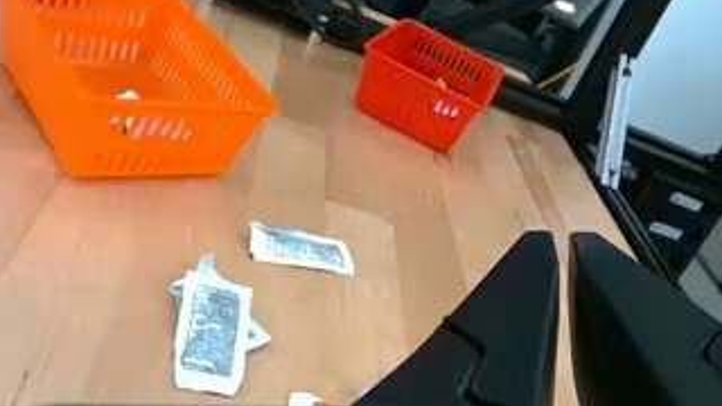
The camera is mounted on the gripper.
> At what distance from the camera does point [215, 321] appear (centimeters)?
About 35.9 cm
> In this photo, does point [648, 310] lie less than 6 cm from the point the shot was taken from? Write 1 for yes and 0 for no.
0
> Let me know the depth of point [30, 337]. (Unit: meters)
About 0.315 m
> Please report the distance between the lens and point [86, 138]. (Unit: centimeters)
About 39.4 cm
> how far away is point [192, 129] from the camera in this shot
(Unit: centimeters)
About 42.0 cm
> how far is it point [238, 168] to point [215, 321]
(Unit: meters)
About 0.150 m
